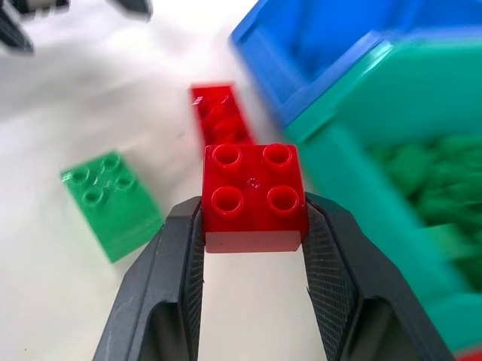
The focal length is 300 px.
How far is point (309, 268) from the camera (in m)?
0.087
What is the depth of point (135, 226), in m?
0.145
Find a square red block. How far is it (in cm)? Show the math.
Location: (253, 196)
Edges: (253, 143), (256, 252)
Span in the image = √((256 − 253)² + (252 − 143)²) = 109 px
Actual span ≈ 3.6 cm
Depth = focal length × actual span ÷ span in the image = 300 × 3.6 ÷ 109 = 9.9 cm
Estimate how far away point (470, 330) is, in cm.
9.0
